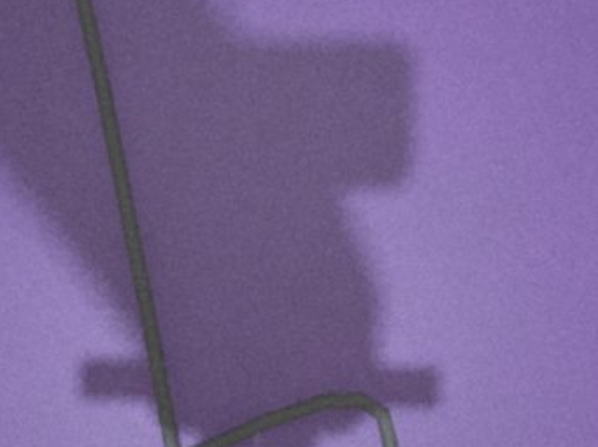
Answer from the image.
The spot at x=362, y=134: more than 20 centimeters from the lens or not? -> yes
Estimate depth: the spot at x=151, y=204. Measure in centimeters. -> 25.7 centimeters
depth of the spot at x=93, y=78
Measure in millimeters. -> 255 millimeters
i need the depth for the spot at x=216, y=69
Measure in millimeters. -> 262 millimeters
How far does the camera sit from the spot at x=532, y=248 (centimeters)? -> 26.2 centimeters
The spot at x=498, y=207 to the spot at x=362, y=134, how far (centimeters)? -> 5.5 centimeters
